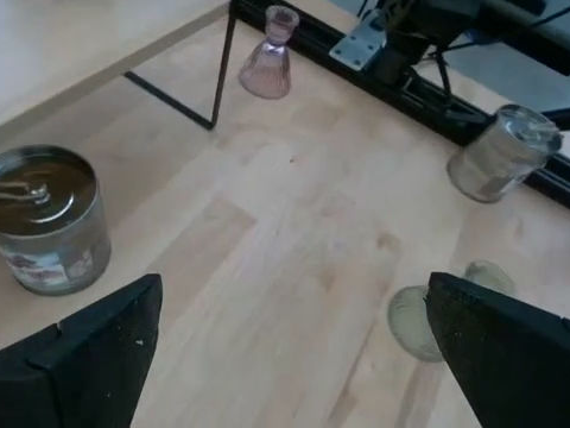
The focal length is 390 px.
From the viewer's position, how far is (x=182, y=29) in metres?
0.281

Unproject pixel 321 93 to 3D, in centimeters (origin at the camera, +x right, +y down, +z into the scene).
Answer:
(4.8, -16.2, 52.3)

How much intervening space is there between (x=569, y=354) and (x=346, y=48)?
560mm

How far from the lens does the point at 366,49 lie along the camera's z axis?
568 millimetres

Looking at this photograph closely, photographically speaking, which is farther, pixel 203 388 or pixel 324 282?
pixel 324 282

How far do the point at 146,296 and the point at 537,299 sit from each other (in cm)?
45.1

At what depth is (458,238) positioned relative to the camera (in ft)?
1.444

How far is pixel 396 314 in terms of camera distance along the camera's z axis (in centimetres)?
35.8

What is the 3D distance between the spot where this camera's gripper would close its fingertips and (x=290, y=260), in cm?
25.4

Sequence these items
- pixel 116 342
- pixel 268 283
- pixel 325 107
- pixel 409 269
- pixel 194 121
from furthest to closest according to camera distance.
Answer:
pixel 325 107 > pixel 194 121 > pixel 409 269 > pixel 268 283 > pixel 116 342

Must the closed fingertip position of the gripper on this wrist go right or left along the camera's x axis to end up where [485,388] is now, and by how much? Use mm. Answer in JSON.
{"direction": "right", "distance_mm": 42}

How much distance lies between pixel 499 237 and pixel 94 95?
1.597 feet

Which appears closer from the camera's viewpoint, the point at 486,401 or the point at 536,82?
the point at 486,401

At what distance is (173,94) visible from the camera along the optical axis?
446 millimetres

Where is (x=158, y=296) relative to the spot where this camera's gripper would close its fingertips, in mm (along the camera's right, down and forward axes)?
(-36, 2, -7)

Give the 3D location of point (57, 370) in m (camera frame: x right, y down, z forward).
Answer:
(-0.036, 0.025, 0.058)

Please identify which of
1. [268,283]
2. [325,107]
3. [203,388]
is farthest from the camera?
[325,107]

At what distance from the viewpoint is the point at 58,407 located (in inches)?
2.30

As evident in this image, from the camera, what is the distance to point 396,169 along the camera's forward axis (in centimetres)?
47.7

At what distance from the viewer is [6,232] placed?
0.708ft

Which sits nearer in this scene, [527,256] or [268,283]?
[268,283]

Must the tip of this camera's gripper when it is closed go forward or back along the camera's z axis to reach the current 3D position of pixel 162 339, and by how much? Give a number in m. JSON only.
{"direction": "forward", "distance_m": 0.181}

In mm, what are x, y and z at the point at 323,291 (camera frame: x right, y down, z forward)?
(34, 71, 354)

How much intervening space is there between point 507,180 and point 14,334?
1.662 feet

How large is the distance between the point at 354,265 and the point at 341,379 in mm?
109

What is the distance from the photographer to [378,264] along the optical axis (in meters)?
0.389

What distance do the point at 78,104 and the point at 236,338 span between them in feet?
0.986
